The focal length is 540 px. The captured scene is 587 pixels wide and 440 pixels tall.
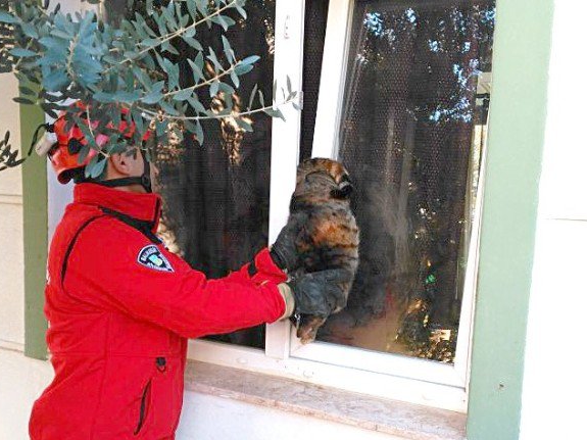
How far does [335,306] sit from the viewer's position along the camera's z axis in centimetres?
177

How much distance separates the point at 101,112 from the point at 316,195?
2.78 ft

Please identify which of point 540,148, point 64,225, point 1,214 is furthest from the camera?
point 1,214

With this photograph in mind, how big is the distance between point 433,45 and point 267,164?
2.38 ft

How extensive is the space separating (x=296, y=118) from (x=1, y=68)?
932mm

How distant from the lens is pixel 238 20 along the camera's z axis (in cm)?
206

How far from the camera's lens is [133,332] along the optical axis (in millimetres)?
1643

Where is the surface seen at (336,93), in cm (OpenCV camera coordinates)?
(15, -44, 188)

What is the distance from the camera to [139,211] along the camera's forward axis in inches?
66.3

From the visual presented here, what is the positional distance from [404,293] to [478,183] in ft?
1.49

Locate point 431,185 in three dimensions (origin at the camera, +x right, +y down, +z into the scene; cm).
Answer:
(45, -11, 179)

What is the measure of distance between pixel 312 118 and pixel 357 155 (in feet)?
0.71

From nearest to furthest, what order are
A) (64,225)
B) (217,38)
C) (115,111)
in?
(115,111) → (64,225) → (217,38)

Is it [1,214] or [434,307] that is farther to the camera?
[1,214]

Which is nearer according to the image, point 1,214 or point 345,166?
point 345,166

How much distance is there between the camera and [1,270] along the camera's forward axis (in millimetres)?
2509

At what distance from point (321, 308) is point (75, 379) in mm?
796

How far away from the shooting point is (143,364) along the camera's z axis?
65.4 inches

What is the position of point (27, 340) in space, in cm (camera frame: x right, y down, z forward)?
(-121, 55, 241)

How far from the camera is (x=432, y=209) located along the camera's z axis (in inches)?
70.7

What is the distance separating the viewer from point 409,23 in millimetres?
1785

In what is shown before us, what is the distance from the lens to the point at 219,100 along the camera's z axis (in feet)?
7.06

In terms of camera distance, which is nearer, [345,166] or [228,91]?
[228,91]
